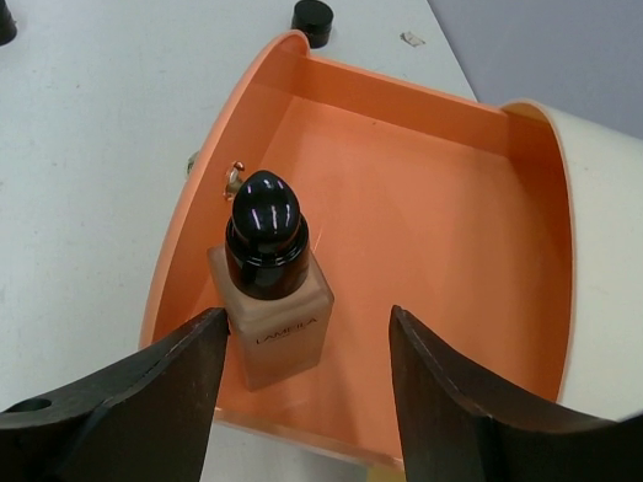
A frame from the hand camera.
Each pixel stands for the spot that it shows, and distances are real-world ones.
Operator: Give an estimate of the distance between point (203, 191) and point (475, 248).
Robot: Approx. 5 in.
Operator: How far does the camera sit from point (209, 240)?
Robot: Approx. 7 in.
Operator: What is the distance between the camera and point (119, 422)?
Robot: Approx. 3 in.
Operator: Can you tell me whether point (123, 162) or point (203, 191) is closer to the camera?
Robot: Point (203, 191).
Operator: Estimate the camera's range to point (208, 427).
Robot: Approx. 5 in.
